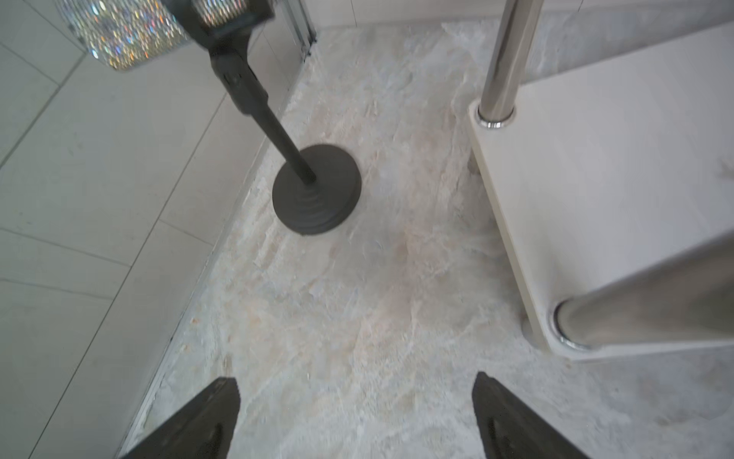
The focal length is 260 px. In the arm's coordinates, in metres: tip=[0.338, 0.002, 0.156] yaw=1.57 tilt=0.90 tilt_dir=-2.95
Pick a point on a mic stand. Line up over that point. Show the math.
Mic stand: pixel (315, 191)
Spot straight below the gripper: (397, 368)
Error right in the image ≈ -0.079 m
Error up in the image ≈ 0.171 m
Image right, in the arm's axes = (cos(yaw), sin(yaw)) = (cos(1.57), sin(1.57)) = (0.001, 1.000)
Image up, in the arm's axes = (-sin(yaw), cos(yaw)) = (-1.000, 0.001)
Move = error right × image right + error up × image up = -0.079 × (0.001, 1.000) + 0.171 × (-1.000, 0.001) = (-0.171, -0.079) m
Target = tip + move = (0.338, 0.002) + (-0.171, -0.079) = (0.167, -0.077) m
Length of the move = √((-0.171)² + (-0.079)²) = 0.188 m
Lined up to begin with (within 0.02 m)? 0.188 ≥ 0.02, so no
